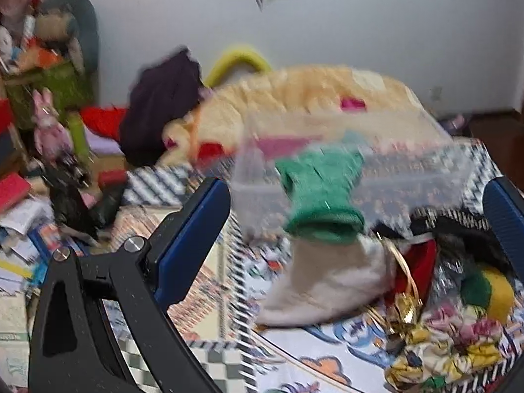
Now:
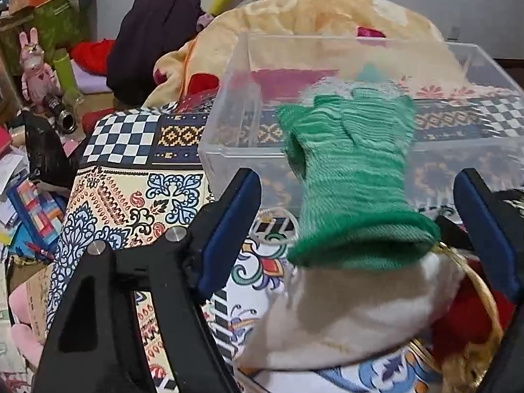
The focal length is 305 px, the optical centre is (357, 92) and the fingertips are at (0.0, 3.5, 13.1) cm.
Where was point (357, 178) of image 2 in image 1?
[320, 193]
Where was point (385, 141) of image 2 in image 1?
[338, 174]
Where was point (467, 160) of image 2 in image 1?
[417, 195]
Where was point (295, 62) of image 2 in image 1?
[287, 130]
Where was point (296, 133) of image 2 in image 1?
[288, 172]
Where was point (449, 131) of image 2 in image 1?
[407, 176]
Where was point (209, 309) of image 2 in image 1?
[233, 293]
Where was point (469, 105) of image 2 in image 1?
[425, 156]
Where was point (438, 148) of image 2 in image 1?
[394, 187]
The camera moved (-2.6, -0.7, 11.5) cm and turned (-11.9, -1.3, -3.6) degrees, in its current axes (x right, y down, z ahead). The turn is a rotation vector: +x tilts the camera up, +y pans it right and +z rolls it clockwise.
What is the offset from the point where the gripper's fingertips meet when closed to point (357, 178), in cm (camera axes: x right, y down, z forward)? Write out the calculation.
Match in image 1: (320, 193)
Lens distortion: too large to triangulate
Depth by eye ≈ 11.8 cm
Right of the camera = (x − centre x) × depth / focal length = (357 − 357) × 11.8 / 305 = 0.0 cm
Down from the camera = (y − centre y) × depth / focal length = (178 − 92) × 11.8 / 305 = 3.3 cm
Offset = (right, down, depth) − fingertips = (0.0, 3.3, 11.8) − (0.0, 3.5, 13.1) = (0.0, -0.2, -1.3) cm
Is that point where the fingertips would close? yes
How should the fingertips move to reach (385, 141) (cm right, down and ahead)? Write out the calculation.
Match in image 1: (338, 174)
Lens distortion: small
With the camera's turn undone = (338, 174) rotated by (11.9, 1.3, 3.6) degrees = (342, 108)
Parallax in x = 342 − 385 = -43 px
Pixels from centre = 342 − 357 = -15 px
Depth = (focal length × move right − pixels from centre × move ahead) / parallax = (305 × (-2.6) − (-15) × 11.5) / (-43) = (-793 − (-172.5)) / (-43) = -620.5 / (-43) = 14.4 cm
Right of the camera = (x − centre x) × depth / focal length = (385 − 357) × 14.4 / 305 = 1.3 cm
Down from the camera = (y − centre y) × depth / focal length = (141 − 92) × 14.4 / 305 = 2.3 cm
Offset = (right, down, depth) − fingertips = (1.3, 2.3, 14.4) − (0.0, 3.5, 13.1) = (1.3, -1.2, 1.3) cm
Is that point where the fingertips would close? no
